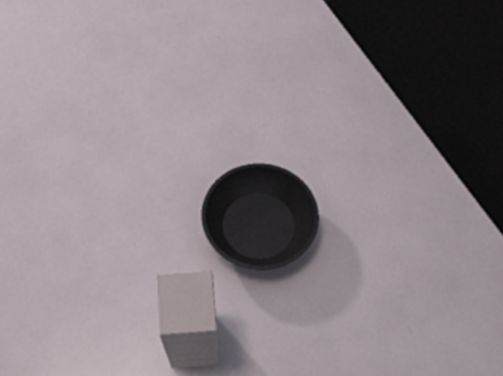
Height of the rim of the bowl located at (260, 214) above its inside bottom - 24 mm
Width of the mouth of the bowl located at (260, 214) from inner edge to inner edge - 101 mm
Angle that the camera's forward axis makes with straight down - 27 degrees
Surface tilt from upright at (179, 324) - 90 degrees
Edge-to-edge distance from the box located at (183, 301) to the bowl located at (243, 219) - 42 mm
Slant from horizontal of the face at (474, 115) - 90 degrees
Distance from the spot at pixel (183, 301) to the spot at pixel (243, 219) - 171 mm
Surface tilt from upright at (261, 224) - 90 degrees
